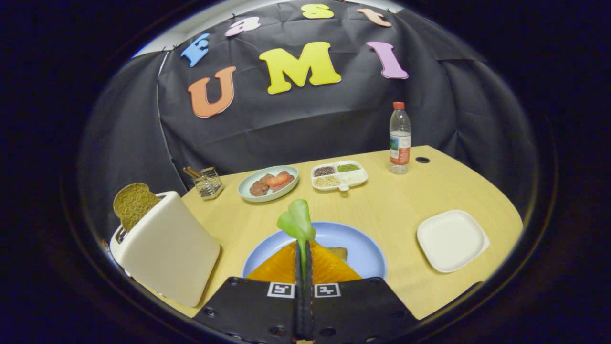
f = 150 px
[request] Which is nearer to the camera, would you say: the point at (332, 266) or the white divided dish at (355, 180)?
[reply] The point at (332, 266).
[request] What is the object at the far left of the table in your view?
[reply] A white toaster with bread
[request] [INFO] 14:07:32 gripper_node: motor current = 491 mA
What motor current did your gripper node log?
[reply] 491 mA
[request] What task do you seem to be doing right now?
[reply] Placing a green leaf on food
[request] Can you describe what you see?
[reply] My gripper is holding a green leafy item over a blue plate on a wooden table with a toaster, dishes of food and a bottle, in front of a black cloth with colourful letters.
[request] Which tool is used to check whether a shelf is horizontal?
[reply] A spirit level
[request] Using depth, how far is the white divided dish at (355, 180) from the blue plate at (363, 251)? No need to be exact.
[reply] 238mm.
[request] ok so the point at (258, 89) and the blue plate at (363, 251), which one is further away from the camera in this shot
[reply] The point at (258, 89).
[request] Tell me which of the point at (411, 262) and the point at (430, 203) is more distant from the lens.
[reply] The point at (430, 203).
